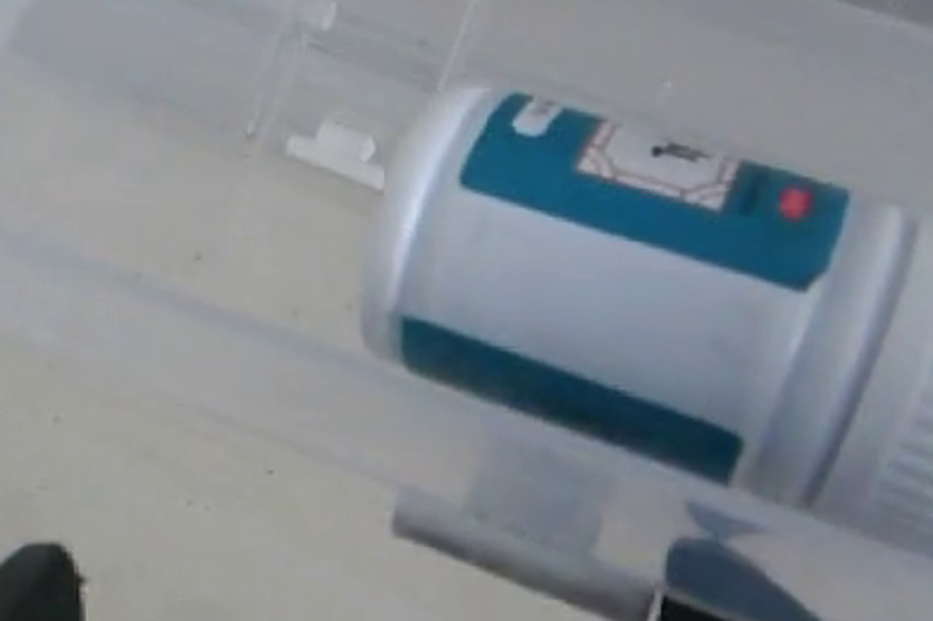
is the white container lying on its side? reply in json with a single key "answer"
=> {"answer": "yes"}
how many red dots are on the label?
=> just one
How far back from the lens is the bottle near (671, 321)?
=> 9.3 centimetres
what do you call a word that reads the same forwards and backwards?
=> a palindrome
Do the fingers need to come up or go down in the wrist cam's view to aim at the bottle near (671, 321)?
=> up
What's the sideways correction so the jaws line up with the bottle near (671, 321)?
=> right 2.3 centimetres
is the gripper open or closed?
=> looks open
